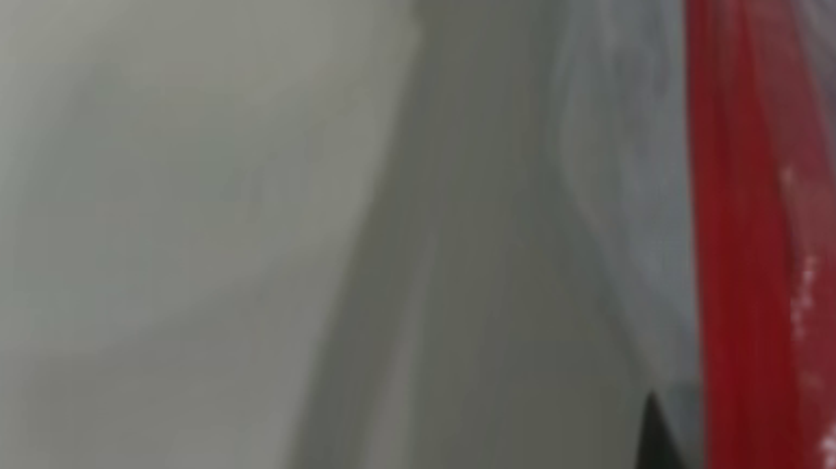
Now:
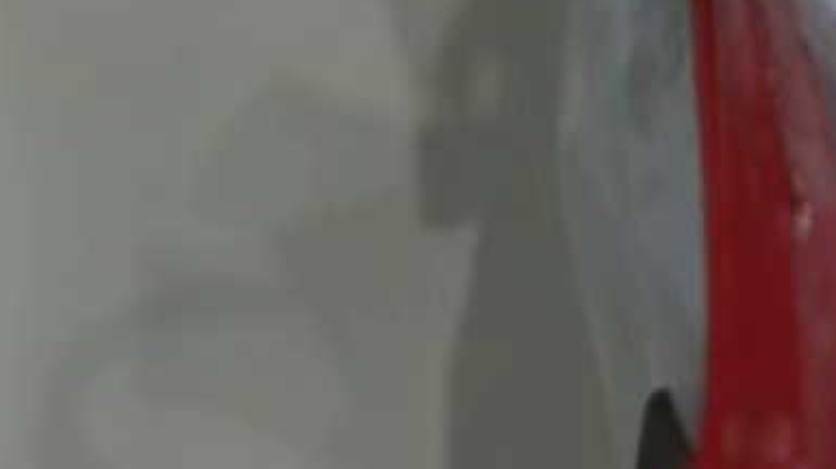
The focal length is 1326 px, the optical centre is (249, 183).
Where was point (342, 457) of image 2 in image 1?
out of view
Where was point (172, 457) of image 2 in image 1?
out of view
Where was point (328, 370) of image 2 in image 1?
out of view
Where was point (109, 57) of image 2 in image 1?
out of view
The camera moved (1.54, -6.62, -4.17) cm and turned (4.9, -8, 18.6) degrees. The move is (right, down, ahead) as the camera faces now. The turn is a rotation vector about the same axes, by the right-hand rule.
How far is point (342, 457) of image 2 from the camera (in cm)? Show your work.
Match in image 1: out of view, so can't triangulate
Depth by eye ~ 23.4 cm
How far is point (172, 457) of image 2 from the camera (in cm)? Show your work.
Match in image 1: out of view, so can't triangulate
Depth by eye ~ 23.8 cm
